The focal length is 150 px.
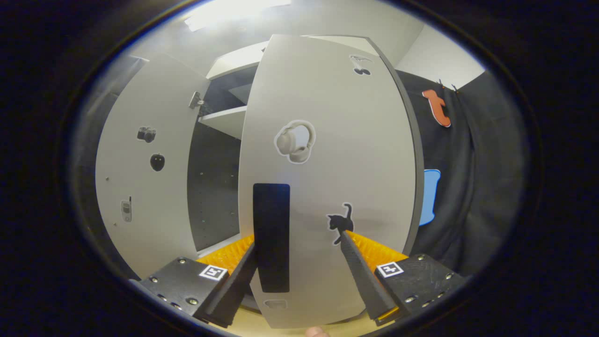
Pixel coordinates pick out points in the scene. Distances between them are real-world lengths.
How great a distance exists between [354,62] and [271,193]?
32.1 centimetres

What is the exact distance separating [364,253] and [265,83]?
289 millimetres

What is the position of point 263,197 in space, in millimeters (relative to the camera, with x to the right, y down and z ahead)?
(-32, 26, 126)

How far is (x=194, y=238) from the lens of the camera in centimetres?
34.9

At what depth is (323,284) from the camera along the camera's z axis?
168 mm

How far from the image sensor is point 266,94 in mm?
203

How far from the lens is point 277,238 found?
0.407 ft

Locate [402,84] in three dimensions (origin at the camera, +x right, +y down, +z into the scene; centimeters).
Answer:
(21.7, -21.2, 21.2)

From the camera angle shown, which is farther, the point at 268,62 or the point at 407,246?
the point at 268,62

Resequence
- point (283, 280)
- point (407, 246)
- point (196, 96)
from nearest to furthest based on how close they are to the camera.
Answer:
point (283, 280) → point (407, 246) → point (196, 96)

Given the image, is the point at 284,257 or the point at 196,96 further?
the point at 196,96

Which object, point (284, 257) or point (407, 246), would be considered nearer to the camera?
point (284, 257)

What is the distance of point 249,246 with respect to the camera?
11.7cm

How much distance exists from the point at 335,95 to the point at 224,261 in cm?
27.0

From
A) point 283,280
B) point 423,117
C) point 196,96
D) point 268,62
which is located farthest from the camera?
point 423,117

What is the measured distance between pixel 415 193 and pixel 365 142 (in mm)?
130

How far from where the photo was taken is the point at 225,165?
52.4cm

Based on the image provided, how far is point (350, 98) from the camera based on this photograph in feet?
0.67

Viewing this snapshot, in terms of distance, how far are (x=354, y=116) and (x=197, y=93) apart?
465 millimetres

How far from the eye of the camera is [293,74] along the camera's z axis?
0.21 metres

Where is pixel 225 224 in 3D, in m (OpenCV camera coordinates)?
(-0.289, 0.231, 0.495)

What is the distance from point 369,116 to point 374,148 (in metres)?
0.06

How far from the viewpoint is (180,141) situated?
305 mm
